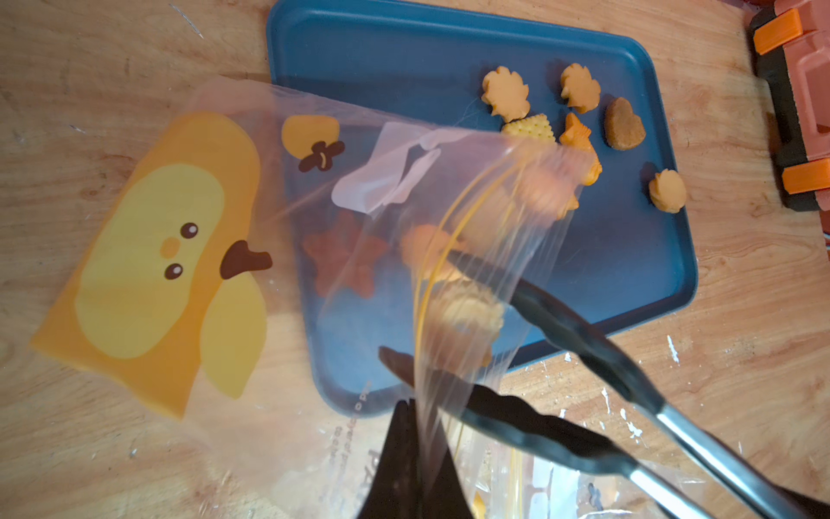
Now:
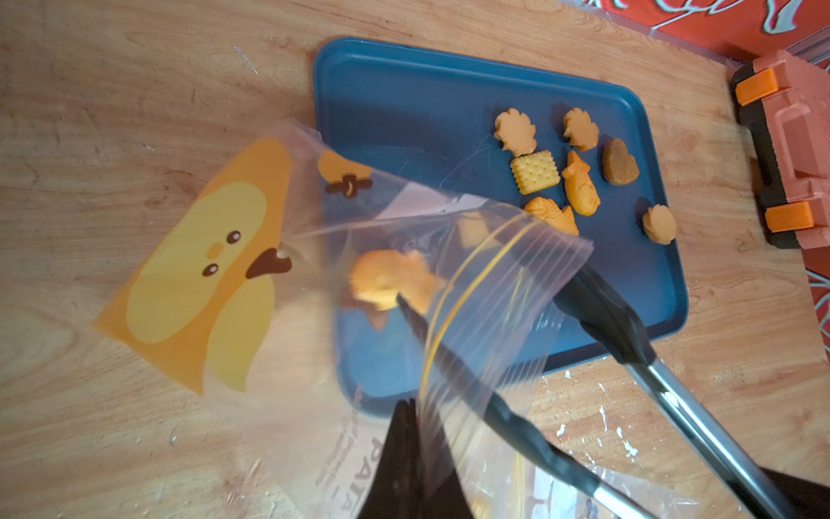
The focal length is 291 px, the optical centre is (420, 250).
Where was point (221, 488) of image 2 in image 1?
[192, 500]
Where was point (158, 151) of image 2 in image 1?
[90, 133]
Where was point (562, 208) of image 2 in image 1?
[560, 178]
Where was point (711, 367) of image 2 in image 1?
[721, 341]
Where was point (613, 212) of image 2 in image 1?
[617, 180]
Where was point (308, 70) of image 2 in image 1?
[263, 30]
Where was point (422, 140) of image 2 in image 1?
[400, 108]
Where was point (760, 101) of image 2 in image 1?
[781, 48]
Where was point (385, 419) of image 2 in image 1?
[369, 416]
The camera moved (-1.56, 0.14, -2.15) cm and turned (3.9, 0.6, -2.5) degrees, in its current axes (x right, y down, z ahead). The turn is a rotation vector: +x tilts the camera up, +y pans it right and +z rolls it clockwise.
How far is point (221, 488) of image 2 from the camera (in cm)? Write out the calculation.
Match in image 1: (192, 500)
Lens distortion: small, but non-square pixels can throw off triangulation
Estimated depth ≈ 16.9 cm
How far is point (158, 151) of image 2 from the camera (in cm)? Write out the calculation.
Match in image 1: (90, 133)
Lens distortion: small
Corrected for the turn = (90, 133) rotated by (-3.9, -0.6, 2.5) degrees = (97, 140)
Shift in x = 97 - 158 = -61 px
Pixels from centre = 97 - 420 = -323 px
Depth = (focal length × move right - pixels from centre × move ahead) / shift = (291 × (-1.56) - (-323) × (-2.15)) / (-61) = (-453.96 - 694.45) / (-61) = -1148.41 / (-61) = 18.8 cm
